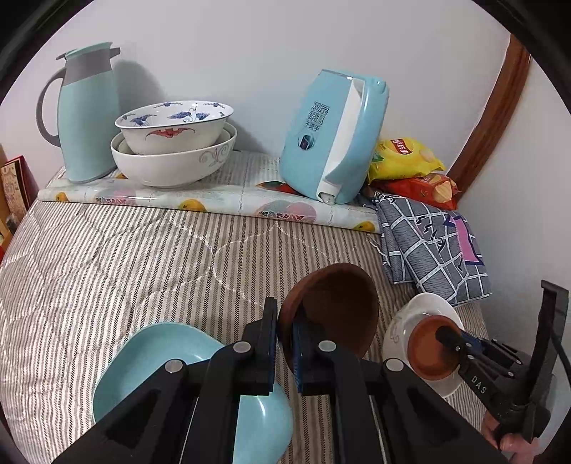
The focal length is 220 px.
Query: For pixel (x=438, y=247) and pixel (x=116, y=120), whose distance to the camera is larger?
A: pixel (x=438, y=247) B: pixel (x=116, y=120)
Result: A
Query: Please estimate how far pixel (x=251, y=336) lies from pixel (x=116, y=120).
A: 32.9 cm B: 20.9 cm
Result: A
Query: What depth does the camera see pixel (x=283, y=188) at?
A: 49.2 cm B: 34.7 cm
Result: B
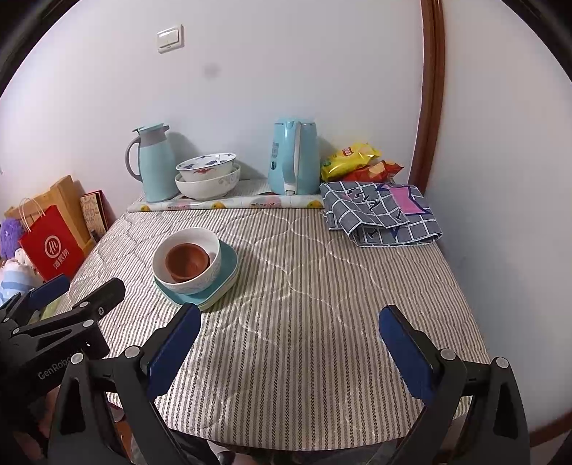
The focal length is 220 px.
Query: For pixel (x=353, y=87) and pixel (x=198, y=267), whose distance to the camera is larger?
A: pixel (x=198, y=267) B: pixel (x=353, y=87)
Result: B
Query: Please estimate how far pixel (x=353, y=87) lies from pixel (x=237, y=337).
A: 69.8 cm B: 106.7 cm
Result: A
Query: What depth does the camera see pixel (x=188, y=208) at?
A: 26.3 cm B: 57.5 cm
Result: B
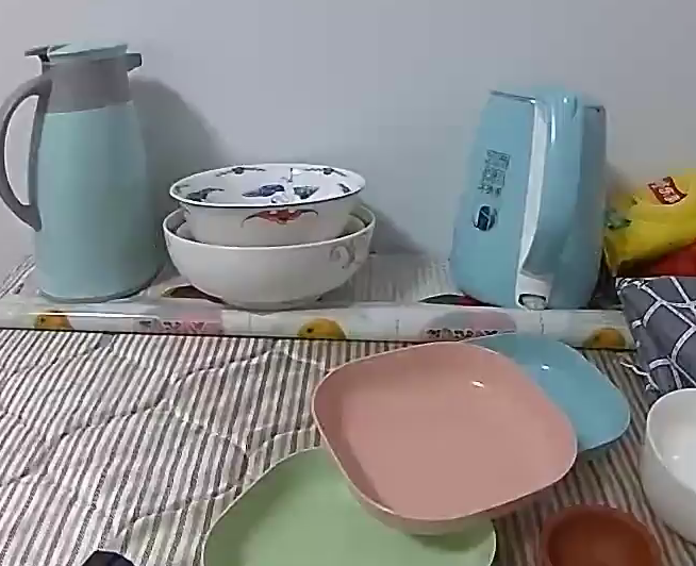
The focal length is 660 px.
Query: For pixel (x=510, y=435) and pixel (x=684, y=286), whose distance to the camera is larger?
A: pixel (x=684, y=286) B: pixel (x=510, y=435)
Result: A
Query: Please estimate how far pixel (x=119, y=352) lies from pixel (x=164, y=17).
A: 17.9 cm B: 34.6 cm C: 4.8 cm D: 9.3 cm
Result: B
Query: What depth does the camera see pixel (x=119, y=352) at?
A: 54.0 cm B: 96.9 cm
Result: A
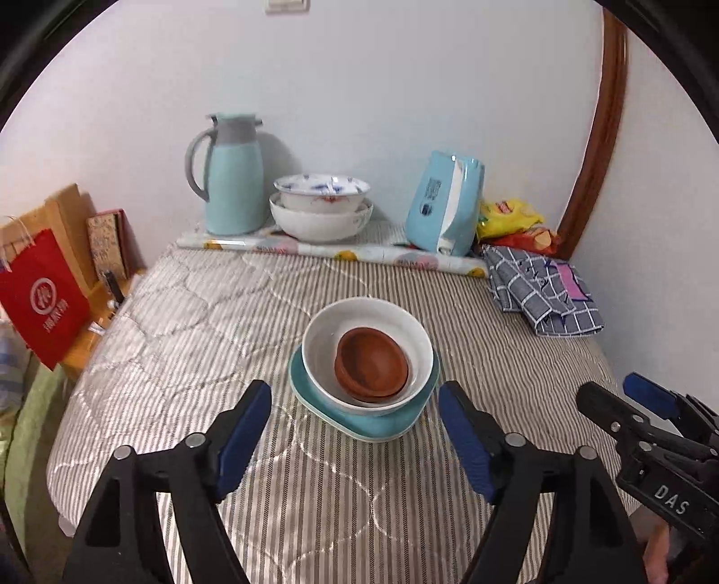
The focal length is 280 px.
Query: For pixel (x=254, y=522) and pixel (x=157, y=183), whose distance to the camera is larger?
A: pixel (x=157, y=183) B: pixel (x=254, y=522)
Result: A
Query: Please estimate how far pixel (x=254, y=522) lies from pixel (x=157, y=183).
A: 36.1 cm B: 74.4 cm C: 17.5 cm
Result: B
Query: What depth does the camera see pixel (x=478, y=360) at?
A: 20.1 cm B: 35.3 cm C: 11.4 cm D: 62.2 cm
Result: B
